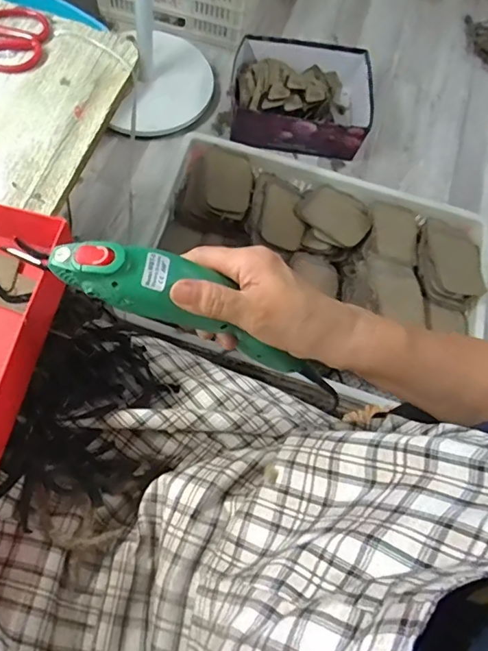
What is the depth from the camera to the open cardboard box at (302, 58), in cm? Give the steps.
Edge pixels: (232, 97), (373, 97)
Physical size parallel to the image plane ≈ 34.1 cm
Apparent size = 373 − 232 = 141 px
Focal length ≈ 490 px
Distance from the camera = focal length × physical size ÷ apparent size = 490 × 34.1 ÷ 141 = 118.5 cm
